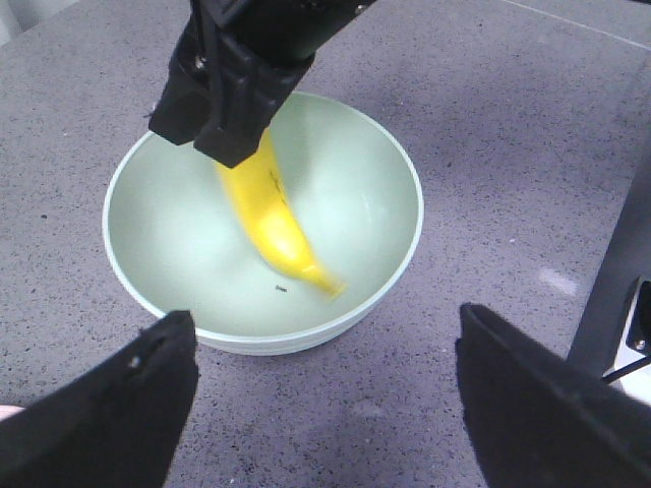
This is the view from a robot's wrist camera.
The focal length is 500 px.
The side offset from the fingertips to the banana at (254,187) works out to 4.3 cm to the left.
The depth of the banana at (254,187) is 32.8 cm.
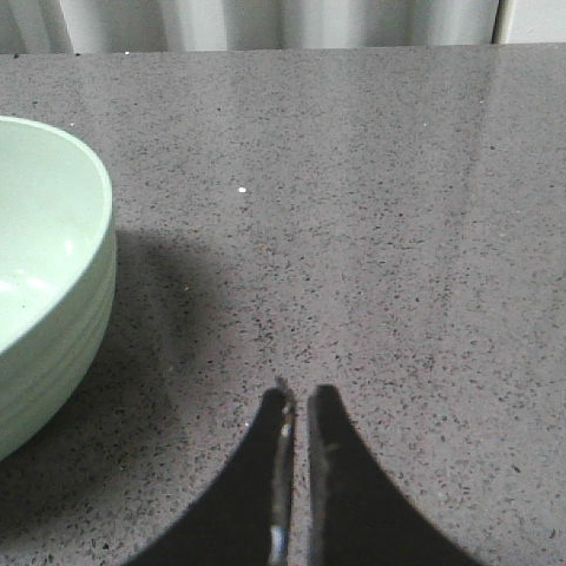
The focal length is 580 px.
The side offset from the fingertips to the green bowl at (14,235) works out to 15.0 cm to the left.
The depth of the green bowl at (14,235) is 31.5 cm.
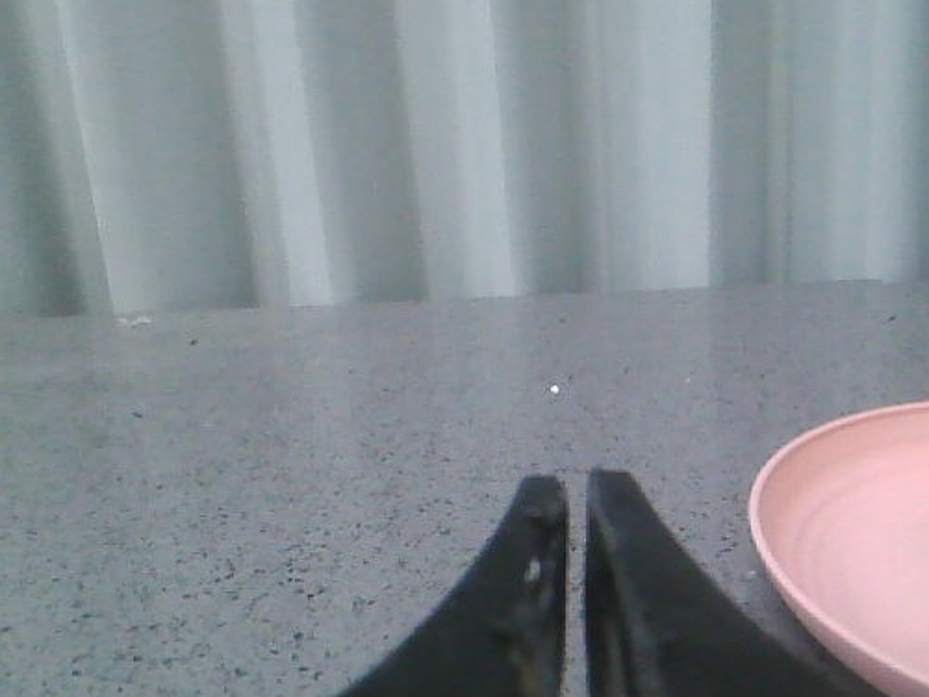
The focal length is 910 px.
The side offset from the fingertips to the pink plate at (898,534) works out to 12.0 cm to the right.
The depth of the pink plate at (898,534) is 33.1 cm.
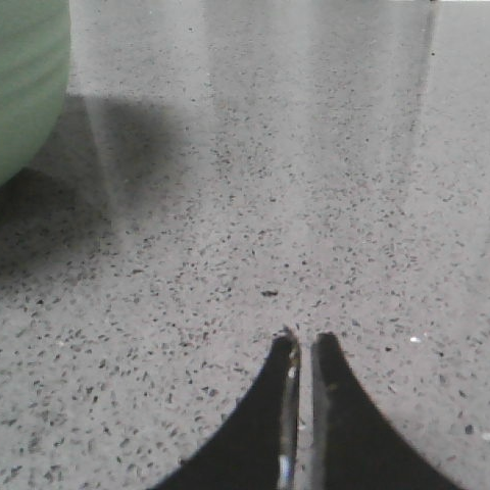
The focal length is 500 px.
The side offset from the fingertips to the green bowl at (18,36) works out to 9.7 cm to the left.
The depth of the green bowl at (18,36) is 17.4 cm.
